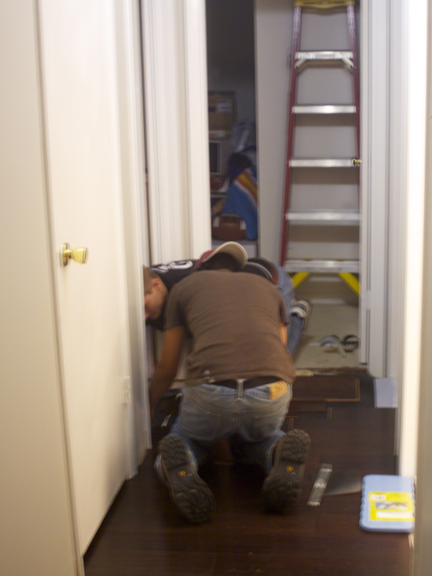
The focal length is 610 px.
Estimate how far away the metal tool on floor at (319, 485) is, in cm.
203.1
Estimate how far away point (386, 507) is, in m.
1.889
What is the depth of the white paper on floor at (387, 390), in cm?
275.8
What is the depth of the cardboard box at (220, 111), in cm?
518.8
